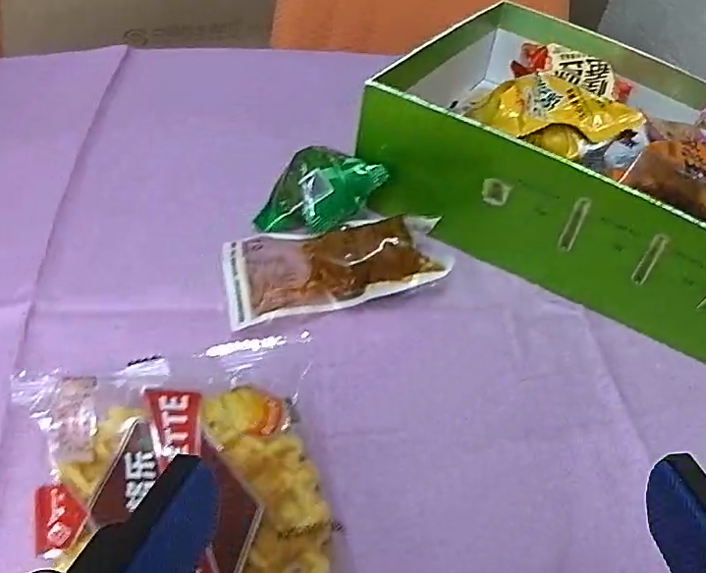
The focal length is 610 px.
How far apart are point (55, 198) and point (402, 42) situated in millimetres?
492

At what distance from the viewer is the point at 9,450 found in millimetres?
186

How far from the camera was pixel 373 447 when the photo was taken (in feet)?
0.680

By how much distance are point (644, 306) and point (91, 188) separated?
27.8cm

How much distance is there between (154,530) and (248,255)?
180 mm

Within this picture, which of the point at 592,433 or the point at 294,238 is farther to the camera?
the point at 294,238

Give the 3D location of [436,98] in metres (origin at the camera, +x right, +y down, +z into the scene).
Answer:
(0.050, -0.116, 0.358)

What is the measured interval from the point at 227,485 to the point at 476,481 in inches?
3.50

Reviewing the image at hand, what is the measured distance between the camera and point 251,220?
282 millimetres

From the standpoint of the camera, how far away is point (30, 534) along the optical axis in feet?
0.545

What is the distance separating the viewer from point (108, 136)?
1.073ft

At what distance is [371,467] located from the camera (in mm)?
202

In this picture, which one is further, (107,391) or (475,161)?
(475,161)

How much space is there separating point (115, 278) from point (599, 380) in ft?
0.700

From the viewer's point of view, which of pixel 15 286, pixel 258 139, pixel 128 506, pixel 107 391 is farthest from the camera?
pixel 258 139

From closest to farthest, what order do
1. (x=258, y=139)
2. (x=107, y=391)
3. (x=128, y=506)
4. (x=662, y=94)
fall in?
(x=128, y=506) → (x=107, y=391) → (x=258, y=139) → (x=662, y=94)

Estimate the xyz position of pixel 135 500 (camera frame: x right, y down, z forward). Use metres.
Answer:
(-0.061, 0.058, 0.152)

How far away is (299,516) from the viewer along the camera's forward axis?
6.36 inches

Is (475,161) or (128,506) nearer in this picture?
(128,506)

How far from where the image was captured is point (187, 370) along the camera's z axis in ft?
0.724

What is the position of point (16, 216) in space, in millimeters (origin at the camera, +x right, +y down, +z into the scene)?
(-172, -35, 272)

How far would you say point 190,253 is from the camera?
266mm

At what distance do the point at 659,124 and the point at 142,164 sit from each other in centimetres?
28.3
